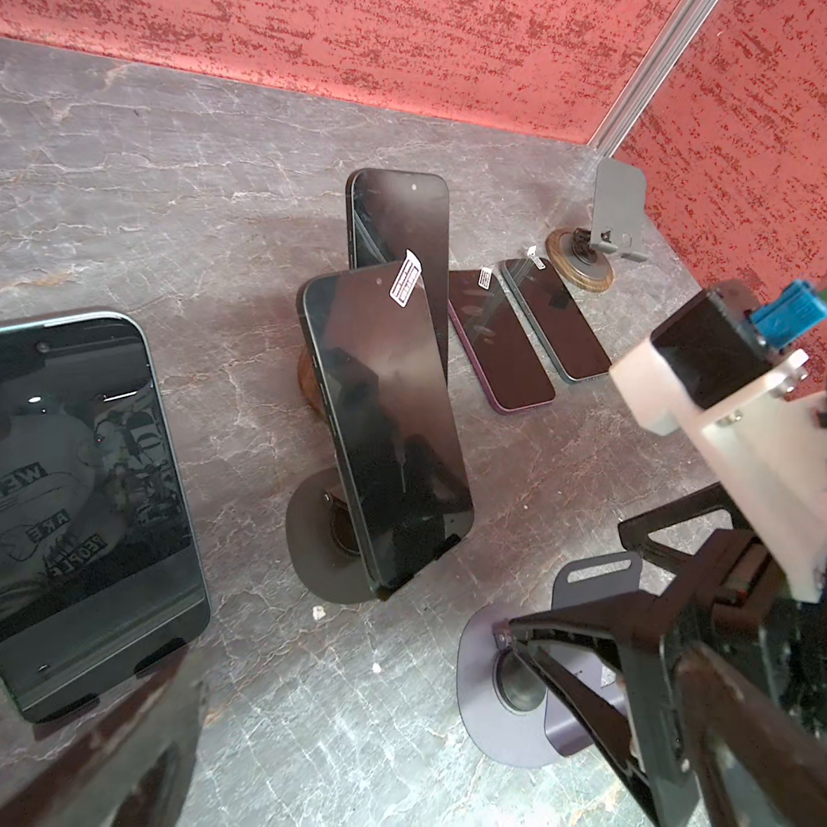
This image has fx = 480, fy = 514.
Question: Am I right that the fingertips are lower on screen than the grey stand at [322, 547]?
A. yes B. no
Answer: A.

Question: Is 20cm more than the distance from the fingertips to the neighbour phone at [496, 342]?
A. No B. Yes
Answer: A.

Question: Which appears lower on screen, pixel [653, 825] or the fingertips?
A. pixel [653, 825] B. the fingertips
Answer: A.

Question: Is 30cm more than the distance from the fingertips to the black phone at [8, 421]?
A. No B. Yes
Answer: B.

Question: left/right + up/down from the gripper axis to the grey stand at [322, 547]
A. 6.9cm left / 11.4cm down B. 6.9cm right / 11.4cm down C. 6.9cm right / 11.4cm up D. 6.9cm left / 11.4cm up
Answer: A.

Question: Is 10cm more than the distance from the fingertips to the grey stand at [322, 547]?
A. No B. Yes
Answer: A.

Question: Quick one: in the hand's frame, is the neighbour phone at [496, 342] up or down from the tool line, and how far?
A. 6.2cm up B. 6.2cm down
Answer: B.

